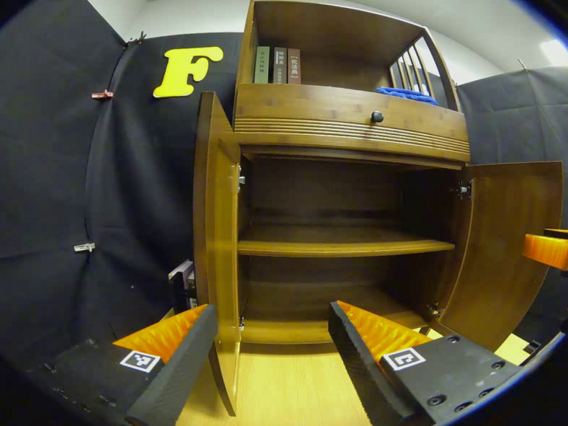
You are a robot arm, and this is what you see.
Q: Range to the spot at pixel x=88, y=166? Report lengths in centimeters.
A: 68.5 centimeters.
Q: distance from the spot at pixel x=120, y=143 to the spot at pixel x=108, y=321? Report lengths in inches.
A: 38.2 inches.
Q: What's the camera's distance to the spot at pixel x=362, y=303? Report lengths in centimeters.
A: 72.0 centimeters.
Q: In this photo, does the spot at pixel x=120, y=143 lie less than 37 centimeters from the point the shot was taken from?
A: No.
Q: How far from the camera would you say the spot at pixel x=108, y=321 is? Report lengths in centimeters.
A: 76.2 centimeters.
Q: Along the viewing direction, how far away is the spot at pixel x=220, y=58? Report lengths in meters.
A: 0.809 meters.
